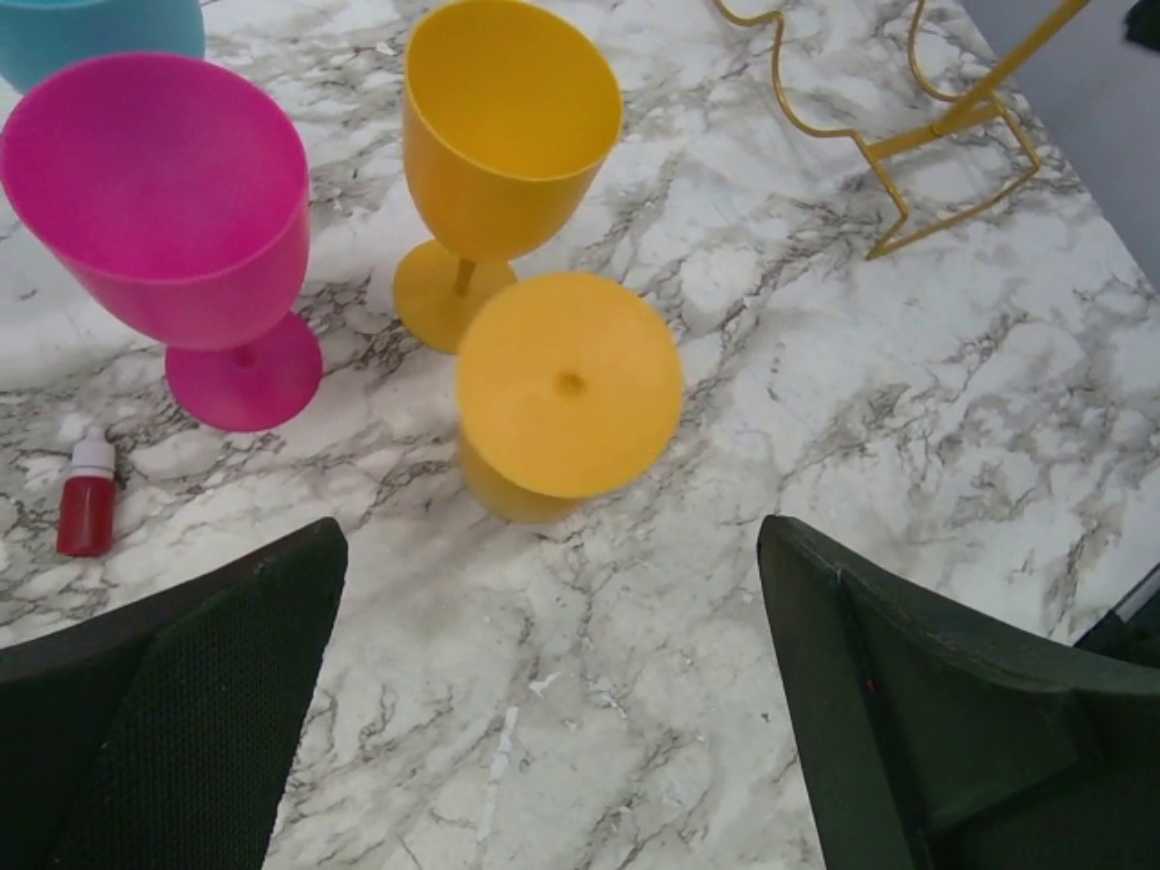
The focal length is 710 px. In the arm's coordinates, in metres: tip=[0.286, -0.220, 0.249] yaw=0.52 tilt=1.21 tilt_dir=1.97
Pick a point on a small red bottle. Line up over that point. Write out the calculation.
Small red bottle: pixel (91, 490)
Going straight down, the gripper lands at: (439, 618)
Error right in the image ≈ -0.159 m
Error up in the image ≈ 0.053 m
Image right, in the arm's axes = (cos(yaw), sin(yaw)) = (cos(0.52), sin(0.52)) = (0.868, 0.497)
Image up, in the arm's axes = (-sin(yaw), cos(yaw)) = (-0.497, 0.868)
Move = error right × image right + error up × image up = -0.159 × (0.868, 0.497) + 0.053 × (-0.497, 0.868) = (-0.164, -0.033) m
New position = tip + move = (0.286, -0.220) + (-0.164, -0.033) = (0.122, -0.253) m
Length of the move = √((-0.164)² + (-0.033)²) = 0.167 m
Lined up to begin with (within 0.02 m)? 0.167 ≥ 0.02, so no
